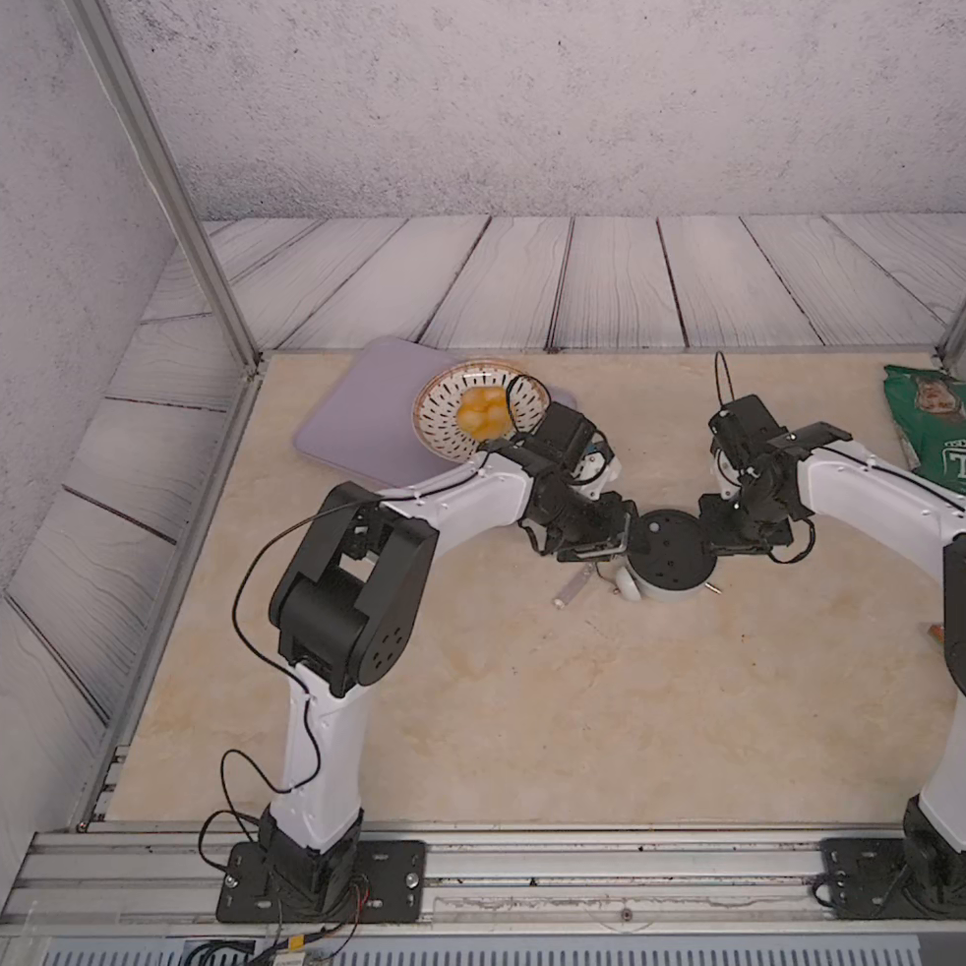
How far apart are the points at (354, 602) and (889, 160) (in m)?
0.898
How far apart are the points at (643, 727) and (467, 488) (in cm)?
40.1
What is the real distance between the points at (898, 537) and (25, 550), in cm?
82.6
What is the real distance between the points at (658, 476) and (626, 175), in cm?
42.8
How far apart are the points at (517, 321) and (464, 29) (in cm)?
46.3
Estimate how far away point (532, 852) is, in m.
0.778
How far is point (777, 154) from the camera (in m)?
1.004
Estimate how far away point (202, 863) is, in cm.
73.2
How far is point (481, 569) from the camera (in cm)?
98.2
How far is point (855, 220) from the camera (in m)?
1.085
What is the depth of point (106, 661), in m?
0.894
